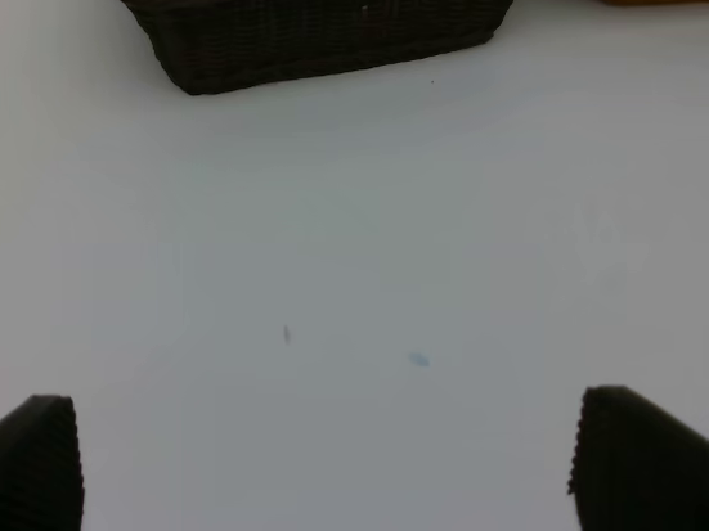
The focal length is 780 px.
Question: how far do I still have to push forward to be even with the dark brown basket seen at (402, 3)
A) 40 cm B) 13 cm C) 23 cm
Answer: A) 40 cm

Question: What would it take, sideways and vertically, for the arm to point at the dark brown basket seen at (402, 3)?
A) right: 6 cm and up: 1 cm B) left: 6 cm and up: 1 cm
Answer: A) right: 6 cm and up: 1 cm

